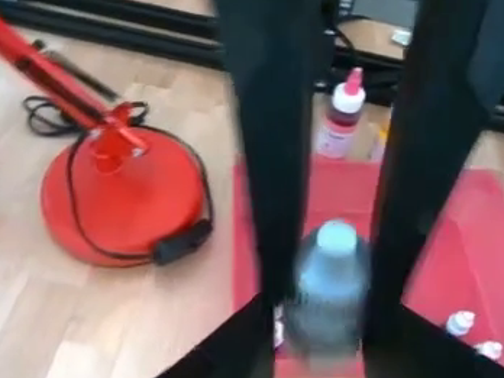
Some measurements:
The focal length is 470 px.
Depth aside, aligning with the grey-capped food coloring bottle at (325, 290) needs a move of 0.0 cm to the right and 1.7 cm up.
